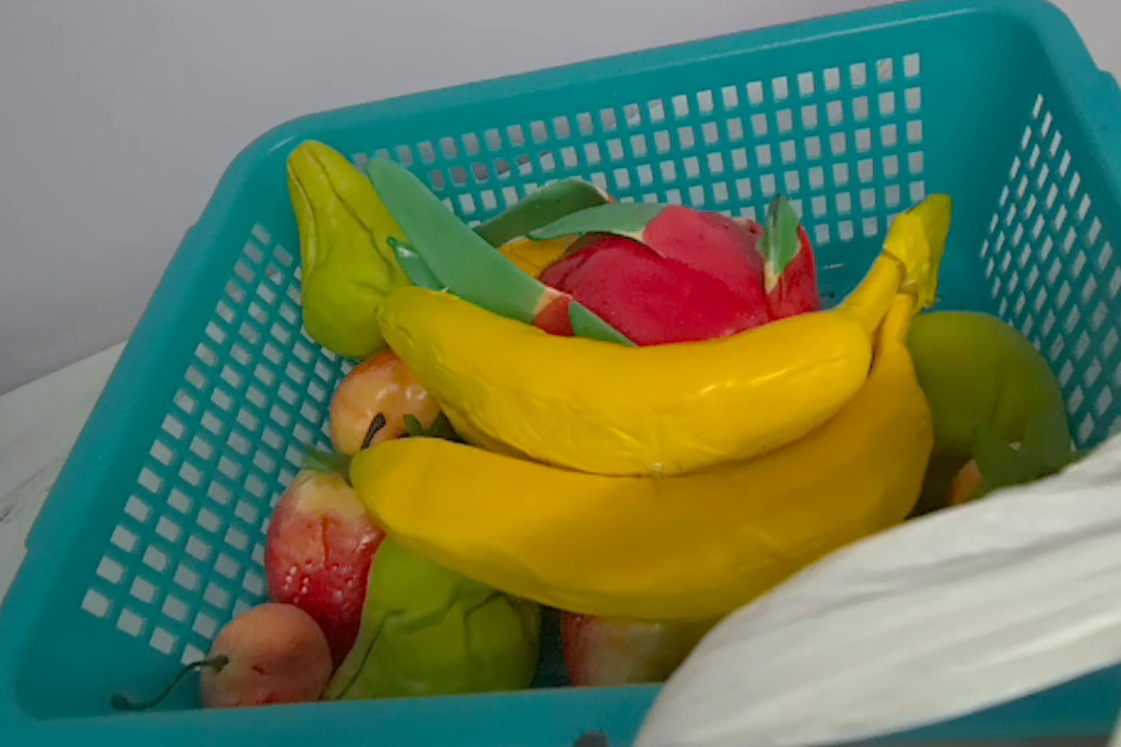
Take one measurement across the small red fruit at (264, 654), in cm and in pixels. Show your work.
Physical size ≈ 3.8 cm
Edges: (210, 657), (330, 651)
Size in the image = √((330 − 210)² + (657 − 651)²) = 120 px
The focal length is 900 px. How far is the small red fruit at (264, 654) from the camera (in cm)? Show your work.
Distance from the camera = focal length × physical size / size in the image = 900 × 3.8 / 120 = 28.5 cm
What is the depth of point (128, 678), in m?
0.283
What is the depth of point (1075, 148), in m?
0.301
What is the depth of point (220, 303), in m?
0.365
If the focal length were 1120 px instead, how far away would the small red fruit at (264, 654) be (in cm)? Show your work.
Distance from the camera = focal length × physical size / size in the image = 1120 × 3.8 / 120 = 35.5 cm
